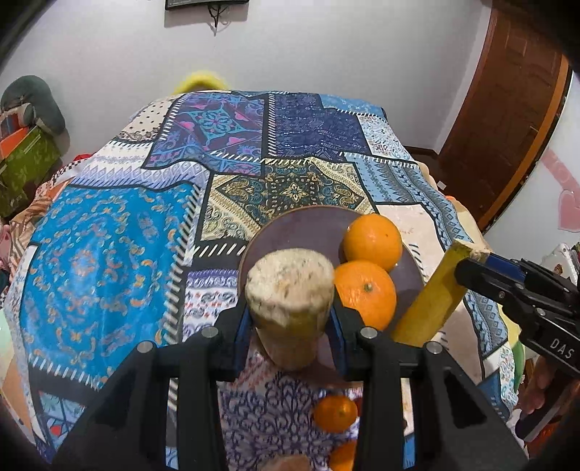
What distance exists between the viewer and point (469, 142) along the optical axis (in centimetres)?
139.1

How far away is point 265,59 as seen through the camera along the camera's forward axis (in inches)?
35.89

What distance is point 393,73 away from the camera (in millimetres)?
1115

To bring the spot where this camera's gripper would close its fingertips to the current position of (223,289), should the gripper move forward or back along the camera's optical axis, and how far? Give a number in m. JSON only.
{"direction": "forward", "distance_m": 0.061}

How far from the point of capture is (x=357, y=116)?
46.5 cm

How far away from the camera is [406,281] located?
22.0 centimetres

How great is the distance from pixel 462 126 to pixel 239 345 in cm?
231.3

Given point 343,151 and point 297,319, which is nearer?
point 297,319

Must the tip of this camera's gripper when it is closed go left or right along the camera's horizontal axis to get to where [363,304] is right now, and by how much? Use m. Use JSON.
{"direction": "right", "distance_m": 0.054}

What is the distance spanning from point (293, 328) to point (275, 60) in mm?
1286

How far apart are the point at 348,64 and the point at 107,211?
141.3 cm

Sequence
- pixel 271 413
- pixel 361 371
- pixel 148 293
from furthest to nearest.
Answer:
pixel 148 293
pixel 271 413
pixel 361 371

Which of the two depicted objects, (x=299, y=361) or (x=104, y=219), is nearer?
(x=299, y=361)

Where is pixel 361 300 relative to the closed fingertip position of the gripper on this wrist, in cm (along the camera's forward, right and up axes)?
(2.6, 5.3, -1.5)

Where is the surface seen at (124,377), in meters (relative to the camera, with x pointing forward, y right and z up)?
(0.047, -0.056, -0.048)

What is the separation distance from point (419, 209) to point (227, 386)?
1.159ft

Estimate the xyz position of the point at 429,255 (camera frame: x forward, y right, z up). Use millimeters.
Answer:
(263, 190, -30)

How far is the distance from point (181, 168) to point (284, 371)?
0.27 meters

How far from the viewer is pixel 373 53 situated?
0.98 meters

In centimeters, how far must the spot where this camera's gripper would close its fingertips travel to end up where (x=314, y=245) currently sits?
11.1

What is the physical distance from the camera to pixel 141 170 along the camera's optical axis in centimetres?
26.8

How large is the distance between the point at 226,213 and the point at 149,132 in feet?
0.80

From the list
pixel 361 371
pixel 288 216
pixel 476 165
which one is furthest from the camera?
pixel 476 165

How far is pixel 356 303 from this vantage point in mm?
156

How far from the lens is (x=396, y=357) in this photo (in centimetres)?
6.3

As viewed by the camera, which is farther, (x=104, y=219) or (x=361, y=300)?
(x=104, y=219)

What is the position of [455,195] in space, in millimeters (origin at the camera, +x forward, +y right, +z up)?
(1532, 1427, 332)
